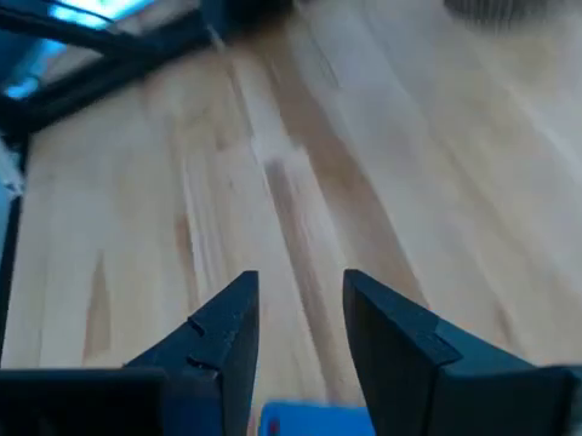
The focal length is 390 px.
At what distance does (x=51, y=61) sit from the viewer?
0.59 m

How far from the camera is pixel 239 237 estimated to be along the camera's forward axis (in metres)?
0.36

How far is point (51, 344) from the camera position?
1.218 ft

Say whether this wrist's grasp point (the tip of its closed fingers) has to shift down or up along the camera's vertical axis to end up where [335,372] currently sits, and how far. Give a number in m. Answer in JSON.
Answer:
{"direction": "down", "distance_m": 0.092}

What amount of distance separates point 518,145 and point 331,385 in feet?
0.77

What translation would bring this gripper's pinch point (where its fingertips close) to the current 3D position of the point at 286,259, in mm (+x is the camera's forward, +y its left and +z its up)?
(227, 8, -17)

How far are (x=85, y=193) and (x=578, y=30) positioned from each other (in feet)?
1.71

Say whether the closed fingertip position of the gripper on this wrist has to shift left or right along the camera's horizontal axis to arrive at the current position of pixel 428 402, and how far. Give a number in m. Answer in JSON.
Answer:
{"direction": "right", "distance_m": 0.018}

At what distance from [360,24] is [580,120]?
0.24 m

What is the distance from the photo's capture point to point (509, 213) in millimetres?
298

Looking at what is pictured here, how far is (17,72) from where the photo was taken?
524 millimetres

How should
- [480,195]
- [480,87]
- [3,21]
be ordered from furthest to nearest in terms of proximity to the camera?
[3,21] → [480,87] → [480,195]

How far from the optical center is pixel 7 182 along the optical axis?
0.49 metres

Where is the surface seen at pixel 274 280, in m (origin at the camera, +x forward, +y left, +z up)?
(0.331, 0.014, -0.053)

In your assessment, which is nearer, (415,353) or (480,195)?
(415,353)

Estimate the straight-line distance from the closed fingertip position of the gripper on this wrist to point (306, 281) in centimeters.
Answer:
21.5

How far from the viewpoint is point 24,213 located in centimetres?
47.5

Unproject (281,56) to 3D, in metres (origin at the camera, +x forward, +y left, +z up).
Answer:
(0.455, 0.011, 0.188)

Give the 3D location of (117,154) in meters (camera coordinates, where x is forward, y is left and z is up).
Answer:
(0.469, 0.214, 0.078)

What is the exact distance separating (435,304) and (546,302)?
0.221ft

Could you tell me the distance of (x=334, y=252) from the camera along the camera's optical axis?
0.33 metres

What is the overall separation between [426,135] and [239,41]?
0.905 feet

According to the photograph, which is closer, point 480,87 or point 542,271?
point 542,271

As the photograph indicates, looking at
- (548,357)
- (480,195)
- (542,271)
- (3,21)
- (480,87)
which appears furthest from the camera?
(3,21)

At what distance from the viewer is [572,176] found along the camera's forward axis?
29.7 centimetres

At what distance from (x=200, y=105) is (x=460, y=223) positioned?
314 mm

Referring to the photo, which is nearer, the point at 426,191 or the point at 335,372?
the point at 335,372
